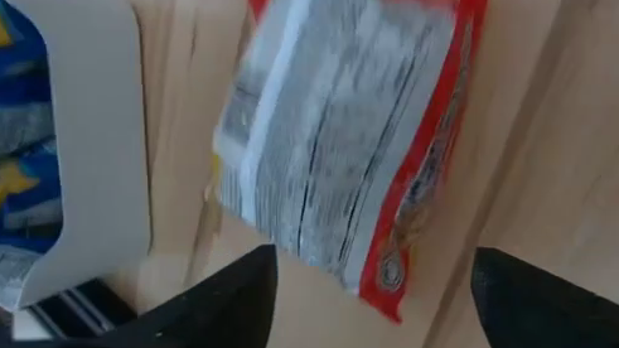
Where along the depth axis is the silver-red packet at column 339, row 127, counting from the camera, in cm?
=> 13.9
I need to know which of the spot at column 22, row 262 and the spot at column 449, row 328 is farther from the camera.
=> spot at column 22, row 262
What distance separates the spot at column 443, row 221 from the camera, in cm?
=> 16.0
